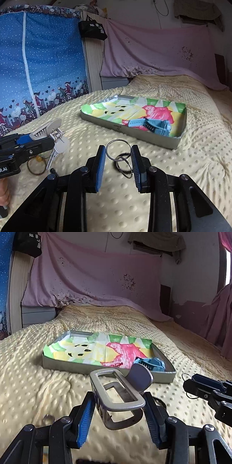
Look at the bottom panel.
[request] What depth does the camera see the bedspread seen at 15,384 at?
A. 2.4 cm
B. 10.3 cm
C. 21.3 cm
D. 5.0 cm
[reply] C
[request] Who's closer to the camera, pixel 94,350 or pixel 63,300?
A. pixel 63,300
B. pixel 94,350
[reply] B
[request] Give the depth of pixel 115,273 relative to the camera.
A. 153.6 cm
B. 94.3 cm
[reply] A
[request] Which is more close to camera, pixel 193,449 or pixel 174,413?
A. pixel 174,413
B. pixel 193,449
[reply] B
[request] Which of these is closer to the viewer: pixel 128,406 or pixel 186,383?
A. pixel 128,406
B. pixel 186,383
[reply] A
[request] how far is pixel 174,413 from the bedspread seen at 15,384 in real life
A. 18.1 cm
B. 63.0 cm
C. 117.4 cm
D. 33.8 cm
[reply] D
[request] Calculate the distance from pixel 115,273 to pixel 128,406.
A. 358.4 cm
B. 721.1 cm
C. 178.1 cm
[reply] C
